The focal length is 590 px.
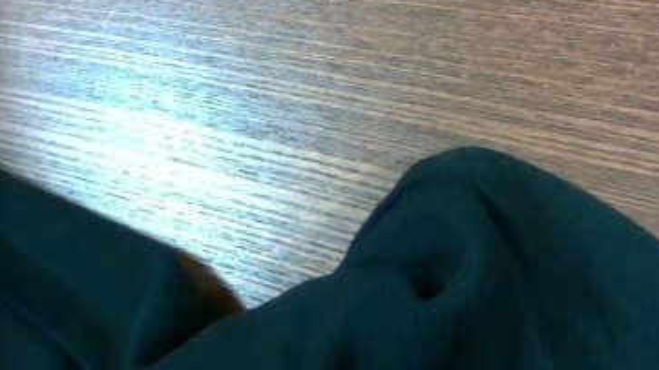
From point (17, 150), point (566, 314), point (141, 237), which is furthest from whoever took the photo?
point (17, 150)

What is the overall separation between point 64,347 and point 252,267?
6.6cm

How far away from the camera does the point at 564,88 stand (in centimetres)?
15.1

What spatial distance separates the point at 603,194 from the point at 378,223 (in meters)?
0.06

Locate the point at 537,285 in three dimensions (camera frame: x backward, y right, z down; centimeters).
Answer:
(-14.2, 5.0, 2.4)

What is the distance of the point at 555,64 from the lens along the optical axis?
0.15 meters

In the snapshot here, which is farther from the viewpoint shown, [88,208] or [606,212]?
[88,208]

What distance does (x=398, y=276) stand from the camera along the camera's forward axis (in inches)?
5.76

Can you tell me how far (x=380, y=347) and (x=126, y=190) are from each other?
96mm

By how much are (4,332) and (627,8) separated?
20.4 centimetres

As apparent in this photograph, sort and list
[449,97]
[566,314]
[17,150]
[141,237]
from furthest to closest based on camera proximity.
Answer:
[17,150], [141,237], [449,97], [566,314]

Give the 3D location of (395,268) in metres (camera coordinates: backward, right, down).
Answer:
(-0.148, 0.016, 0.021)

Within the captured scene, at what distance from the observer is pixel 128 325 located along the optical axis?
17.0cm

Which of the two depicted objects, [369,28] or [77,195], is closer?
[369,28]

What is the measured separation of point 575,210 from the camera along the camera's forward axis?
144mm

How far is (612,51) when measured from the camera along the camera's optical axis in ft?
0.49

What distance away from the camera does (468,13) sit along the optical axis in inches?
6.41

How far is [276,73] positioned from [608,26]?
0.294 feet

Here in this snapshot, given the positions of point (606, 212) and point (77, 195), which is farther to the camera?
point (77, 195)

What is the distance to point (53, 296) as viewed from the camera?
0.600 feet

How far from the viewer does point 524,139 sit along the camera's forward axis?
0.15 metres

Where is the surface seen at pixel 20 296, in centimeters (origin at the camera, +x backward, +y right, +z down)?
(-18.7, -10.0, 3.6)

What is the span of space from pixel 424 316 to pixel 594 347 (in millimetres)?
39
